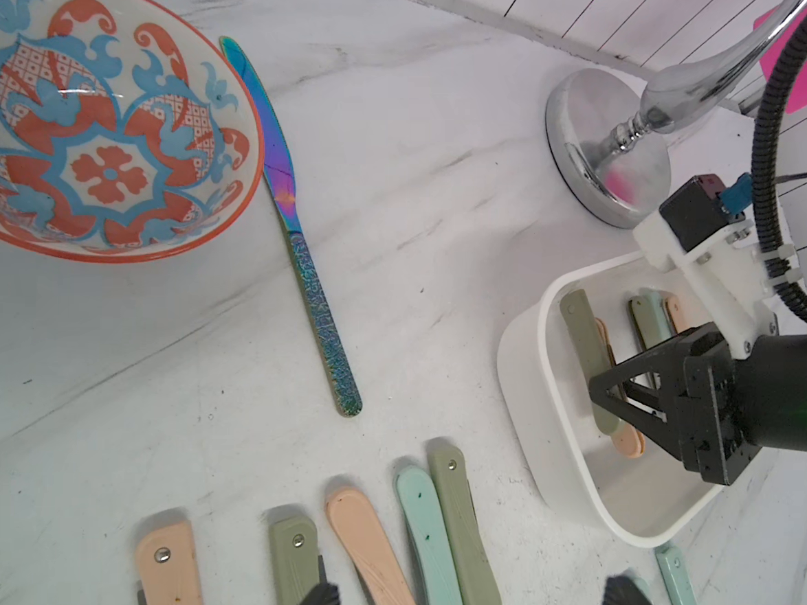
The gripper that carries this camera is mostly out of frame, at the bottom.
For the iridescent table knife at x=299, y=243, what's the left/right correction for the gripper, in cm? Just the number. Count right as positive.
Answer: -9.0
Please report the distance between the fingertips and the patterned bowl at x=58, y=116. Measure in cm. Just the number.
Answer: 26.5
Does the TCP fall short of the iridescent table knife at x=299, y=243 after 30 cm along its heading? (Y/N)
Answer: N
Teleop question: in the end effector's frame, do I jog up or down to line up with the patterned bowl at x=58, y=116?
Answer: up
